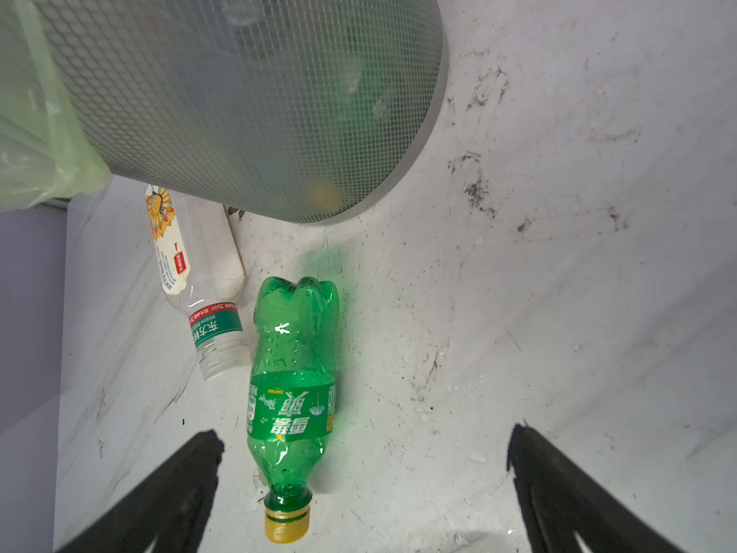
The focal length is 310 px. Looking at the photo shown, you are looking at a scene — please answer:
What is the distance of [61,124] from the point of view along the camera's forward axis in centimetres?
9.7

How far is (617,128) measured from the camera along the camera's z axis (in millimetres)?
172

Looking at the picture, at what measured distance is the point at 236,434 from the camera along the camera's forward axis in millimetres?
300

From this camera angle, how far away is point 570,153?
0.596ft

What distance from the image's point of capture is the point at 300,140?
16.3cm

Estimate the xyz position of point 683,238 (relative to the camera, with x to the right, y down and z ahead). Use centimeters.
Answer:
(15.3, -1.7, 15.4)

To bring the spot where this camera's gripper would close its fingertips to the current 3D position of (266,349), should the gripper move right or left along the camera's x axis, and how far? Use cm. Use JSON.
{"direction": "left", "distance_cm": 6.8}

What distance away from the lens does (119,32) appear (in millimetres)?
90

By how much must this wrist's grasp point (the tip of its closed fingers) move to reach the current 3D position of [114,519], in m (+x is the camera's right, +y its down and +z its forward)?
(-0.051, -0.002, -0.032)

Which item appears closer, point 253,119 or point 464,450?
point 253,119

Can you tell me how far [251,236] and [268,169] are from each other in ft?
0.55

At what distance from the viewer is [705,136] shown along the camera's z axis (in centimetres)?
15.3

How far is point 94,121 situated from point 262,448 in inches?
7.11

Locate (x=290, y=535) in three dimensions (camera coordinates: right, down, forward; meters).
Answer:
(-0.051, 0.157, 0.205)

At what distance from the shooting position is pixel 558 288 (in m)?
0.18

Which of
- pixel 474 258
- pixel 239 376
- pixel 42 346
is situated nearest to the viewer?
pixel 474 258

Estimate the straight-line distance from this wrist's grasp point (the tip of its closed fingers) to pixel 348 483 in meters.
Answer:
0.17

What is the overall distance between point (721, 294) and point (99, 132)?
10.55 inches

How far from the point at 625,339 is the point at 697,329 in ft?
0.09

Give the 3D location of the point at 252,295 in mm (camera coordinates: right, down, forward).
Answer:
(-119, 18, 312)

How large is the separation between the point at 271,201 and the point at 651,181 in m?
0.21

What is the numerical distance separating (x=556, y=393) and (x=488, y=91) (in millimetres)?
182

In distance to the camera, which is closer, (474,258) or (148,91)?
(148,91)

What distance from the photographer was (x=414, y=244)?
22.5 centimetres

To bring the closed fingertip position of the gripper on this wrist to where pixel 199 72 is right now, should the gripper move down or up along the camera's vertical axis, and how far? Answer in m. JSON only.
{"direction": "up", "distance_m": 0.120}

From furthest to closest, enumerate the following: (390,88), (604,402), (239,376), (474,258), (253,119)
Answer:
(239,376) > (474,258) > (390,88) > (604,402) > (253,119)
